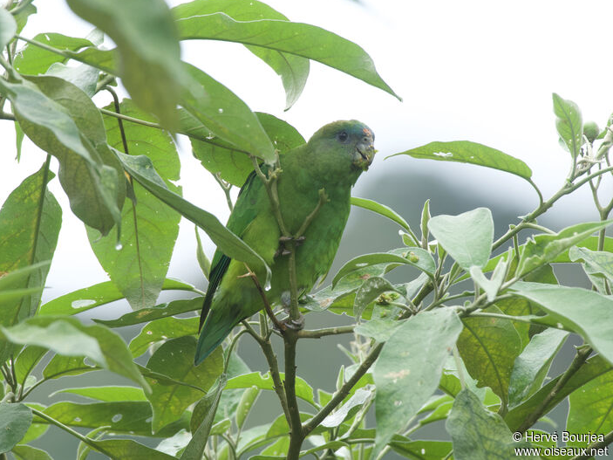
the green parrot distance from viewpoint (centimetres): 55.5
est. distance the green parrot at (264, 232) to the spot at pixel (481, 234) (centimetres): 17.6
the spot at pixel (165, 37) distance from lens (centimetres): 25.5
depth order the spot at pixel (332, 159) vs the spot at pixel (187, 333) - farther: spot at pixel (332, 159)
